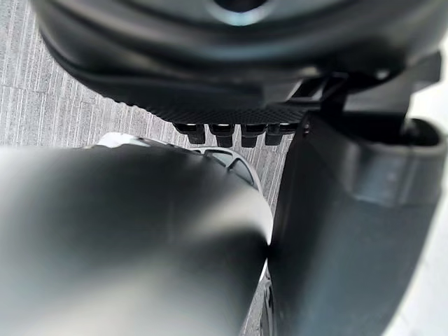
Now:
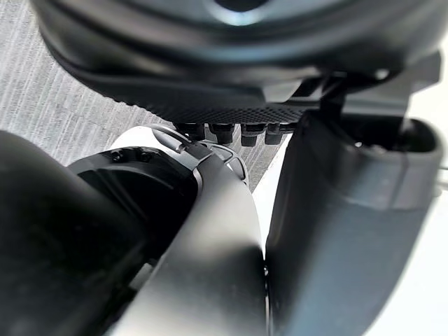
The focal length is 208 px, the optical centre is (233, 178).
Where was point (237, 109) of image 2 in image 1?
on the gripper
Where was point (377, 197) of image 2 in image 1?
moved
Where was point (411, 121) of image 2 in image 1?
on the gripper
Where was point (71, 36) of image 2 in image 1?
on the gripper
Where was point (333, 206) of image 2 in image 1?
on the gripper
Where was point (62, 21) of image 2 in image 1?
on the gripper
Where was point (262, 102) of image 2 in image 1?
on the gripper
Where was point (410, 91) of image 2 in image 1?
on the gripper
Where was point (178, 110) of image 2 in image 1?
on the gripper
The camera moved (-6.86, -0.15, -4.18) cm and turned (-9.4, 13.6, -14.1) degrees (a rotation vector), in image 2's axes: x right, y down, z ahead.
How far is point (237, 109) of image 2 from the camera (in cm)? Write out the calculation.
Match in image 1: it moves with the camera, so can't triangulate
Depth by eye ≈ 7.3 cm
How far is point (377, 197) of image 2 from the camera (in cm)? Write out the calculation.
Match in image 1: it moved, so can't triangulate
Depth by eye ≈ 4.2 cm
